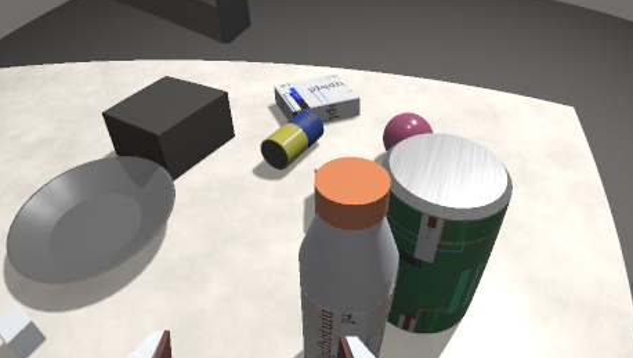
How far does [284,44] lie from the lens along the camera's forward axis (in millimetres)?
2698

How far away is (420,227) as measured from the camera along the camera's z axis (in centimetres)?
21.6

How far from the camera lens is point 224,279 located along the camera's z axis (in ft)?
1.019

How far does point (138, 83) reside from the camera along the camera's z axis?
59.3cm

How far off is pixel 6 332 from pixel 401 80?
51.4 cm

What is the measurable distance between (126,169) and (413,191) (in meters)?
0.294

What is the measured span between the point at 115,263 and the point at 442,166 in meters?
0.237

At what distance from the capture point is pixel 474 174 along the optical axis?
0.225 metres

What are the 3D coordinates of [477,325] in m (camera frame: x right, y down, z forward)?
(0.113, 0.096, 0.276)

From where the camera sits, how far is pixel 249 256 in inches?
12.95

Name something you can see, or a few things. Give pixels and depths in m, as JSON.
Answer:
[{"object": "battery", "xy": [292, 140], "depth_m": 0.402}, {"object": "plate", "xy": [90, 220], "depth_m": 0.359}, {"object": "ball", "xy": [404, 129], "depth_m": 0.386}, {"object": "box", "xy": [172, 123], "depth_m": 0.383}, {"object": "bottle", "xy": [346, 264], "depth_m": 0.176}, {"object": "cube", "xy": [18, 332], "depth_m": 0.239}]

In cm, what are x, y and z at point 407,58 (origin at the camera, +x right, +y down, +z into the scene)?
(53.8, -70.4, 248.4)

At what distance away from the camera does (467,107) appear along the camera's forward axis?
50.6 cm

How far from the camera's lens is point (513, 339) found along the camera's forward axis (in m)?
0.265

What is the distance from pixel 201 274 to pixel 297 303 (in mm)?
78
